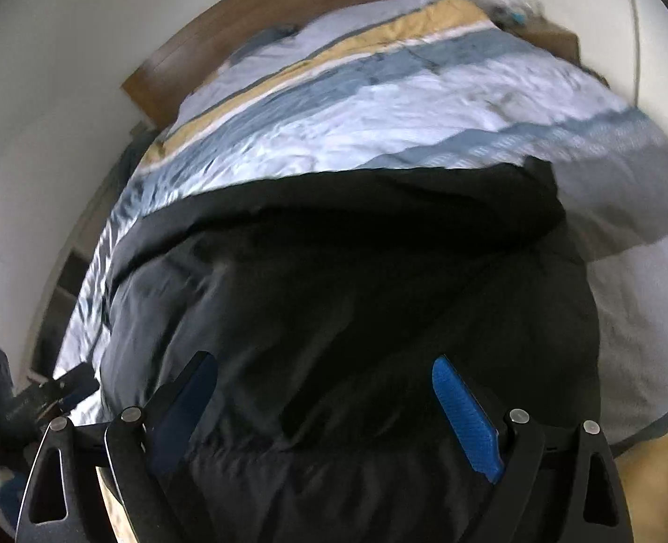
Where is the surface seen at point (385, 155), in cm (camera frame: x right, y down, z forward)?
(8.2, -18.2, 42.5)

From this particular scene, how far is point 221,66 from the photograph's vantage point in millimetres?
1138

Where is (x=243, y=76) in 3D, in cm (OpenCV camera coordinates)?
(-40.1, -88.3, 103.7)

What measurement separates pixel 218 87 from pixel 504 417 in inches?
58.42

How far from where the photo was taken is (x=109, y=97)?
1168 mm

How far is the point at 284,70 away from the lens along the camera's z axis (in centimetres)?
96.6

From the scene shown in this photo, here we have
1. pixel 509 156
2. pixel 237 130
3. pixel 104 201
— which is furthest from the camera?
pixel 104 201

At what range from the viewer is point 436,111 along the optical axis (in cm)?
43.8

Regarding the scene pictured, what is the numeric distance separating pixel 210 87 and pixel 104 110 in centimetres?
93.7

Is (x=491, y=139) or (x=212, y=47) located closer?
(x=491, y=139)

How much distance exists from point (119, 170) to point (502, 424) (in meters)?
2.04

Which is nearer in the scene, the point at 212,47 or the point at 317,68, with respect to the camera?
the point at 317,68

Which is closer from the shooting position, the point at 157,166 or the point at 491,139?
the point at 491,139

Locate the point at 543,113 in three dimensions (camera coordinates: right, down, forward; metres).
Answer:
(0.363, -0.272, 0.342)

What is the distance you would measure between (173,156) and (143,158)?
311mm

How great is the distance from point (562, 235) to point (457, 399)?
0.621 ft

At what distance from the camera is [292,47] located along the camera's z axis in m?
0.95

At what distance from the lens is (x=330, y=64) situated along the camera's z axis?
84.1 centimetres

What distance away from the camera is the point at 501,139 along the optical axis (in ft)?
1.11

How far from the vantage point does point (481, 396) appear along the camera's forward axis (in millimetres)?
77

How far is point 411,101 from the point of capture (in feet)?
1.60

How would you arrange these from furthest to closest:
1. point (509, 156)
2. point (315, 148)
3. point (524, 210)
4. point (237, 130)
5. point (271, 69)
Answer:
point (271, 69)
point (237, 130)
point (315, 148)
point (509, 156)
point (524, 210)

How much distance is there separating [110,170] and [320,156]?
5.893ft
